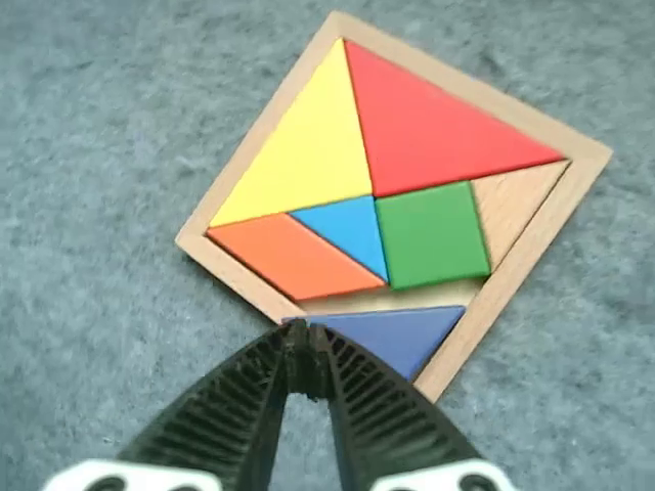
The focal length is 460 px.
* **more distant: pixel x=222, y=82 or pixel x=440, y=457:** pixel x=222, y=82
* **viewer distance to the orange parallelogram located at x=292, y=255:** 17.7 cm
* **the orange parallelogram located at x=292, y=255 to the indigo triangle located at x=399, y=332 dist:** 5.0 cm
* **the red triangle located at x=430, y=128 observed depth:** 17.3 cm
